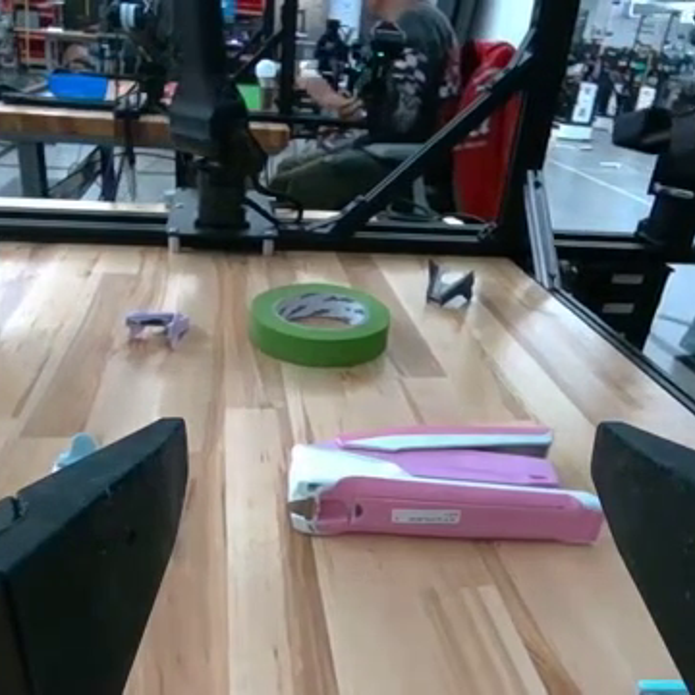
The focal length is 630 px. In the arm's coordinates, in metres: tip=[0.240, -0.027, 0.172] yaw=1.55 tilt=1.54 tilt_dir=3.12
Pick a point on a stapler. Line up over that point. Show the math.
Stapler: at (412, 481)
Going straight down, the gripper lands: below the picture
Offset right in the picture ≈ 0.034 m
Offset up in the picture ≈ 0.188 m
Picture right, in the arm's axes = (cos(yaw), sin(yaw)) = (cos(1.55), sin(1.55)) = (0.021, 1.000)
Picture up, in the arm's axes = (-sin(yaw), cos(yaw)) = (-1.000, 0.021)
Move = offset right × picture right + offset up × picture up = 0.034 × (0.021, 1.000) + 0.188 × (-1.000, 0.021) = (-0.187, 0.038) m
New position = tip + move = (0.240, -0.027) + (-0.187, 0.038) = (0.053, 0.011) m
Distance to move = √((-0.187)² + 0.038²) = 0.191 m
Lined up before moving (within 0.02 m)? 0.191 ≥ 0.02, so no
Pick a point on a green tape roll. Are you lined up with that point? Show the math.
Green tape roll: at (313, 346)
Going straight down, the gripper lands: below the picture
Offset right in the picture ≈ -0.027 m
Offset up in the picture ≈ 0.374 m
Picture right, in the arm's axes = (cos(yaw), sin(yaw)) = (cos(1.55), sin(1.55)) = (0.021, 1.000)
Picture up, in the arm's axes = (-sin(yaw), cos(yaw)) = (-1.000, 0.021)
Move = offset right × picture right + offset up × picture up = -0.027 × (0.021, 1.000) + 0.374 × (-1.000, 0.021) = (-0.375, -0.019) m
New position = tip + move = (0.240, -0.027) + (-0.375, -0.019) = (-0.135, -0.046) m
Distance to move = √((-0.375)² + (-0.019)²) = 0.375 m
Lined up (within 0.02 m)? 0.375 ≥ 0.02, so no
